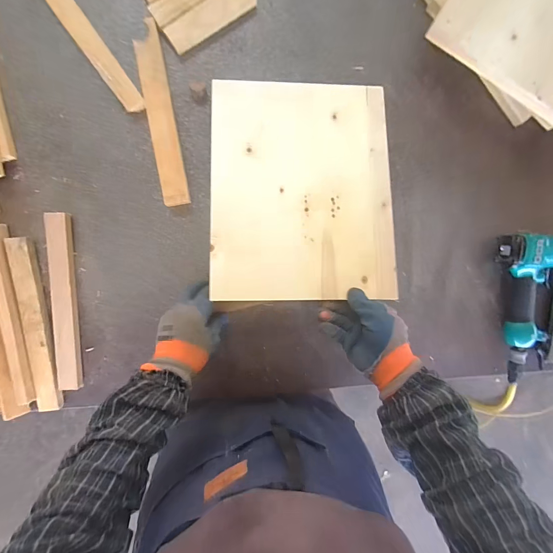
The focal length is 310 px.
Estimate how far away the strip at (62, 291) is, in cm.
50.2
